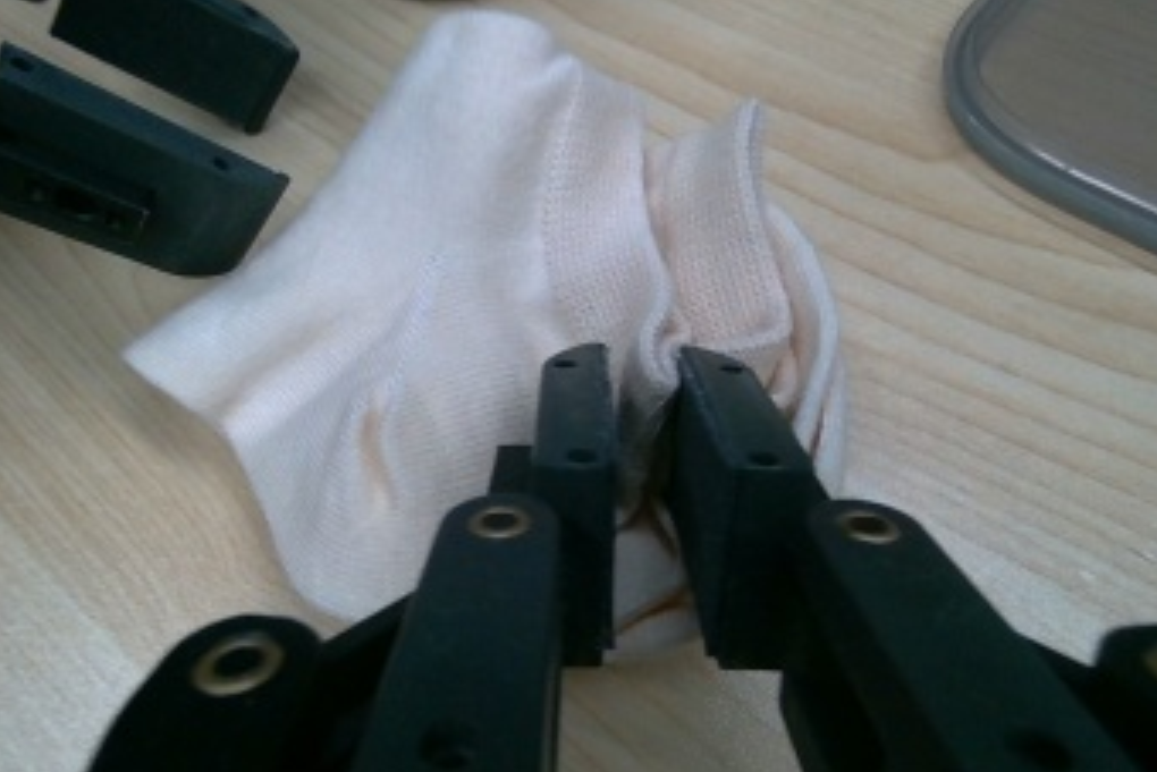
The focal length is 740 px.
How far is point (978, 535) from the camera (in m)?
0.114
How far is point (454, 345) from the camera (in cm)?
9.9
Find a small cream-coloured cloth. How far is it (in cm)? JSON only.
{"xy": [508, 236], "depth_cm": 10.6}
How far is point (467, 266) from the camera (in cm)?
10.4
